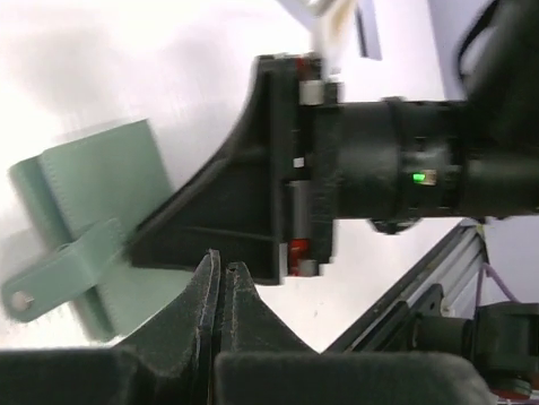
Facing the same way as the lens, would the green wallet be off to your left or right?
Left.
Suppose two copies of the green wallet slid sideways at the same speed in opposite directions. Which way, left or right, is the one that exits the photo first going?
Left.
